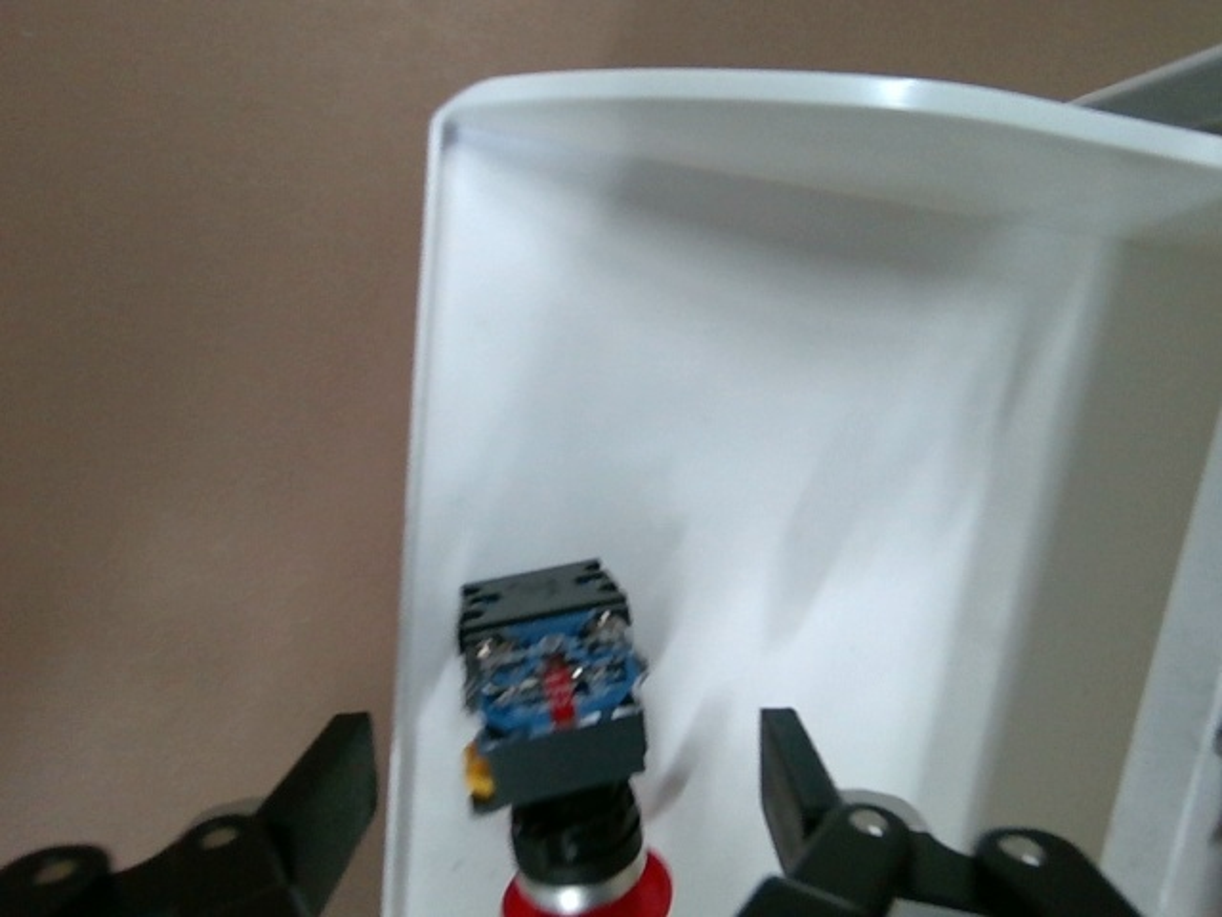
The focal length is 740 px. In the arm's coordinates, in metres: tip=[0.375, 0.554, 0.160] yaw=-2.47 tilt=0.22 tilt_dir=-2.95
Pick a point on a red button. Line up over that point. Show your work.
Red button: pixel (558, 713)
Where the gripper would land: (566, 730)
Error right in the picture ≈ -0.004 m
Error up in the picture ≈ 0.015 m
Picture right, in the arm's axes = (cos(yaw), sin(yaw)) = (cos(-2.47), sin(-2.47)) = (-0.783, -0.622)
Picture up, in the arm's axes = (-sin(yaw), cos(yaw)) = (0.622, -0.783)
Move = error right * picture right + error up * picture up = -0.004 * (-0.783, -0.622) + 0.015 * (0.622, -0.783) = (0.012, -0.009) m
Target = tip + move = (0.375, 0.554) + (0.012, -0.009) = (0.387, 0.545) m
Length of the move = sqrt(0.012^2 + (-0.009)^2) = 0.015 m
Already lined up (within 0.02 m)? 0.015 < 0.02, so yes
